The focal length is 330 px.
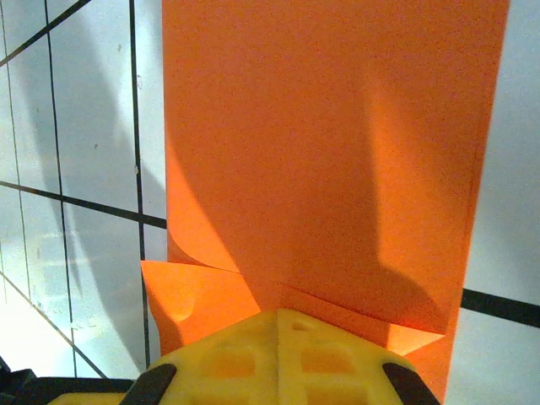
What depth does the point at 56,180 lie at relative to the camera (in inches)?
8.32

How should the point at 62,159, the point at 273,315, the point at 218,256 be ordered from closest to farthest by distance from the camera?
1. the point at 273,315
2. the point at 218,256
3. the point at 62,159

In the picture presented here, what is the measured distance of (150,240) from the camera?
0.14 m

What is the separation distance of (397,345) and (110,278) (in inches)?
5.78

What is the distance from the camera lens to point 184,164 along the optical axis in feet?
0.38

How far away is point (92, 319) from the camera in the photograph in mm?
194

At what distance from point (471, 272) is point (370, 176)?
0.089 ft

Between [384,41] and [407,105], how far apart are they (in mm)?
14

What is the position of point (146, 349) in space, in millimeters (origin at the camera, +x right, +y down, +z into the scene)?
(-57, 66, 153)

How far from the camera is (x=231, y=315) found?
0.358ft

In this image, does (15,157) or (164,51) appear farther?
(15,157)

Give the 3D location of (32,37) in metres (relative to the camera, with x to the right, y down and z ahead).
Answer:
(-0.153, -0.109, 0.213)

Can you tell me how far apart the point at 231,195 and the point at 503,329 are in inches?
2.91

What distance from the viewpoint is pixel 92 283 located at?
188mm

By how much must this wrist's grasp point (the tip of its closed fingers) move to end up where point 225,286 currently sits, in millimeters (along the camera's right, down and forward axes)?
(-17, -8, 16)

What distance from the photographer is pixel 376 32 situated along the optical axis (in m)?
0.07

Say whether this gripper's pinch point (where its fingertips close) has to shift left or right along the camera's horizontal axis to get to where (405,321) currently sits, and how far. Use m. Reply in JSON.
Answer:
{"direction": "right", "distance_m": 0.027}

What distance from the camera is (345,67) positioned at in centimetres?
7.4

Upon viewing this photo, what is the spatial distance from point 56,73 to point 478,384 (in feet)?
0.77

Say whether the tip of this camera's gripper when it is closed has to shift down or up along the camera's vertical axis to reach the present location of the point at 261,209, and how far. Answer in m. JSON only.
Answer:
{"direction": "up", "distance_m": 0.033}

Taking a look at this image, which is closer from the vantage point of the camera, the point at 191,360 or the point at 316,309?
the point at 191,360

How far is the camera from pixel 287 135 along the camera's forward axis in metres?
0.09

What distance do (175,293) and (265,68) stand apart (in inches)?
3.26

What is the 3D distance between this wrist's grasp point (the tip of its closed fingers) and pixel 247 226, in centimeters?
3.0

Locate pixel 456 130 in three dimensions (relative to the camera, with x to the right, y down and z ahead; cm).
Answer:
(3.5, -1.4, 6.2)

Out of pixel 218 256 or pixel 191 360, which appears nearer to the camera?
pixel 191 360

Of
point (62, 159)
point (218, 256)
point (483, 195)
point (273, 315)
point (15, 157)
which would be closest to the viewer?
point (483, 195)
